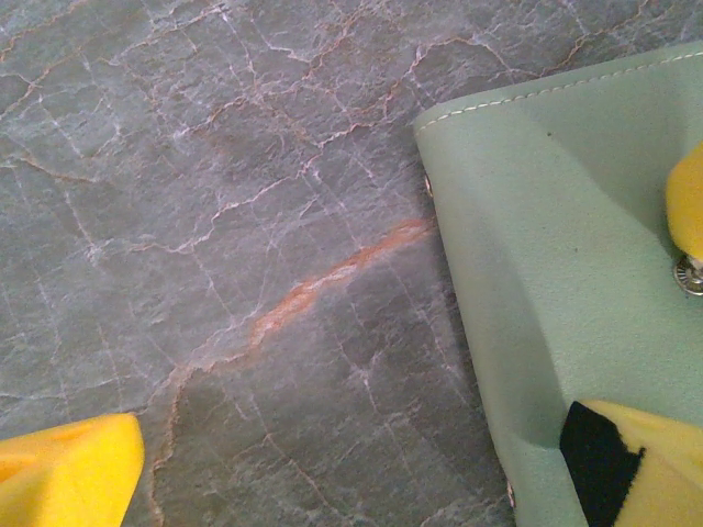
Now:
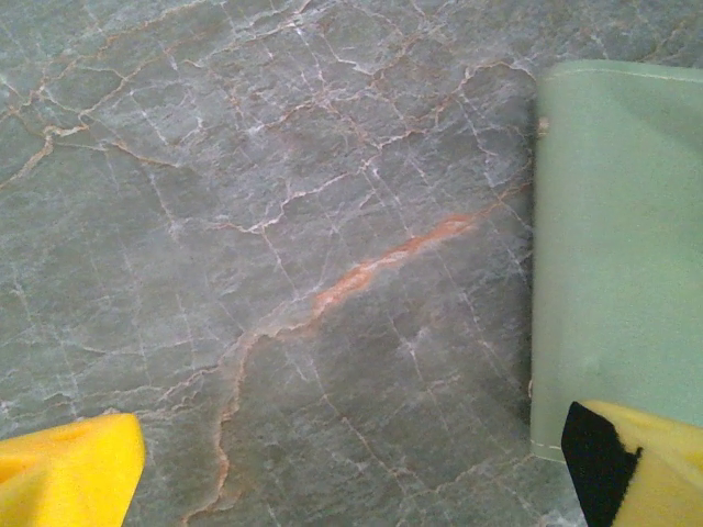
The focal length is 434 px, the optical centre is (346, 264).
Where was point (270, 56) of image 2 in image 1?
[194, 48]
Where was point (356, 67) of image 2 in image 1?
[291, 55]
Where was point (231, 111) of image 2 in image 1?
[152, 114]
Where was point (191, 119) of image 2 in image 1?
[108, 126]
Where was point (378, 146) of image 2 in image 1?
[319, 145]
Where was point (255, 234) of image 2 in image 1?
[183, 254]
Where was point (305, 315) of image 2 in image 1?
[243, 344]
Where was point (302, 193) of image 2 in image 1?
[235, 204]
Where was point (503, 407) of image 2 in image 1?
[472, 441]
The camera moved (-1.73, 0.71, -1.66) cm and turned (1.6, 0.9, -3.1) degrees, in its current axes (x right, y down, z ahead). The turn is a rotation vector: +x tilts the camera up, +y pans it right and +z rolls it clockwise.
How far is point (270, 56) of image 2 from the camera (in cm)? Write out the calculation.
In image 1: (194, 48)
Lens distortion: small
With the camera's turn undone = (194, 48) rotated by (-1.6, -0.9, 3.1) degrees = (200, 54)
Disparity in x = 200 − 270 = -70 px
Pixels from centre = 200 − 346 = -146 px
Depth = (focal length × move right − pixels from centre × move ahead) / disparity = (434 × (-1.73) − (-146) × (-1.66)) / (-70) = (-750.82 − 242.36) / (-70) = -993.18 / (-70) = 14.2 cm
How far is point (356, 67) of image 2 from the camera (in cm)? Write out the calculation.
In image 1: (291, 55)
Lens distortion: small
With the camera's turn undone = (291, 55) rotated by (-1.6, -0.9, 3.1) degrees = (296, 67)
Disparity in x = 296 − 356 = -60 px
Pixels from centre = 296 − 346 = -50 px
Depth = (focal length × move right − pixels from centre × move ahead) / disparity = (434 × (-1.73) − (-50) × (-1.66)) / (-60) = (-750.82 − 83) / (-60) = -833.82 / (-60) = 13.9 cm
